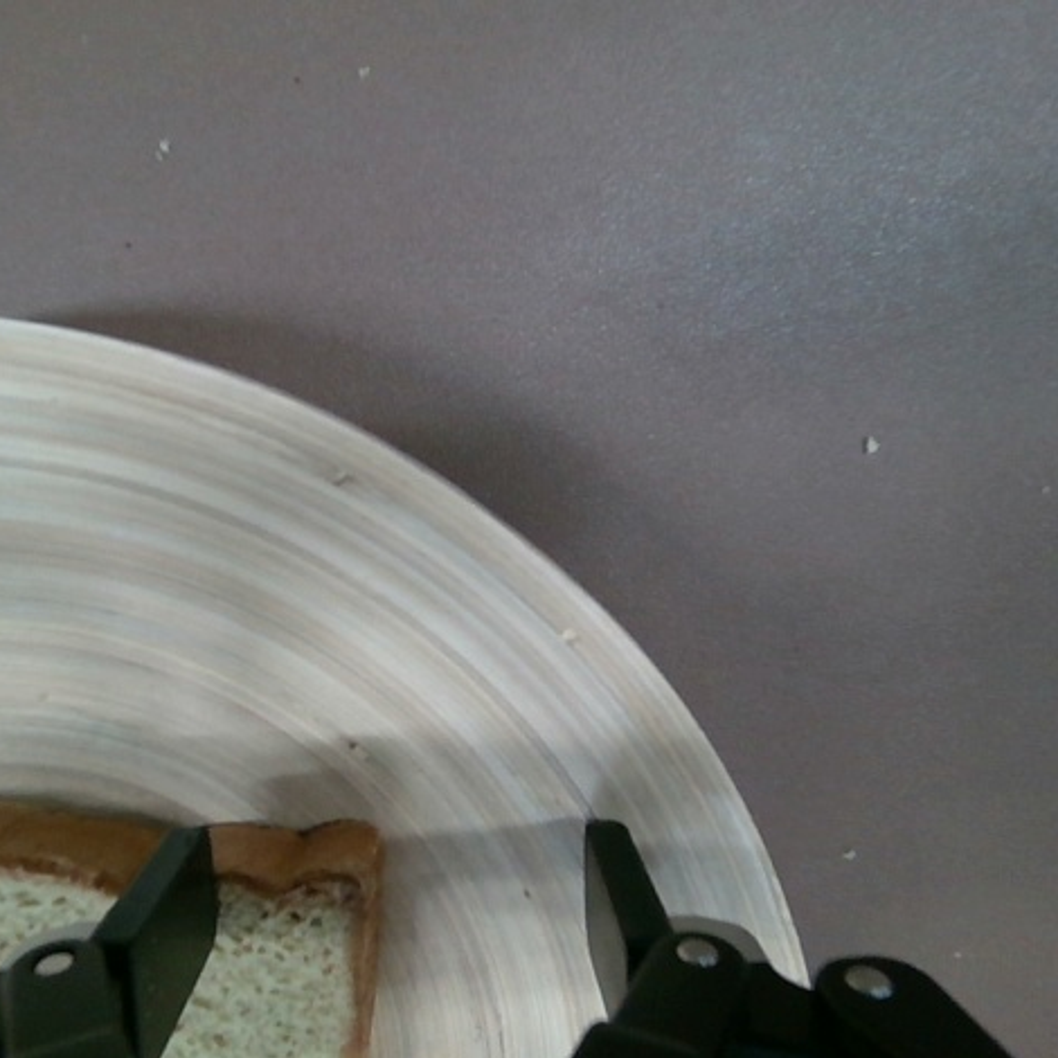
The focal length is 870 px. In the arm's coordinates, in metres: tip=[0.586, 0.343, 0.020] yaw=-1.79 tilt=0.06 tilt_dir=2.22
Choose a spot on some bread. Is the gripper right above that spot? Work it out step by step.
Bread: at (289, 957)
Where the gripper would land: (396, 860)
Offset right in the picture ≈ -0.020 m
Offset up in the picture ≈ -0.016 m
Picture right, in the arm's axes = (cos(yaw), sin(yaw)) = (cos(-1.79), sin(-1.79)) = (-0.217, -0.976)
Picture up, in the arm's axes = (-sin(yaw), cos(yaw)) = (0.976, -0.217)
Move = offset right × picture right + offset up × picture up = -0.020 × (-0.217, -0.976) + (-0.016) × (0.976, -0.217) = (-0.011, 0.023) m
Goal = tip + move = (0.586, 0.343) + (-0.011, 0.023) = (0.575, 0.366) m
Length of the move = √((-0.011)² + 0.023²) = 0.025 m
Lined up (within 0.02 m)? 0.025 ≥ 0.02, so no
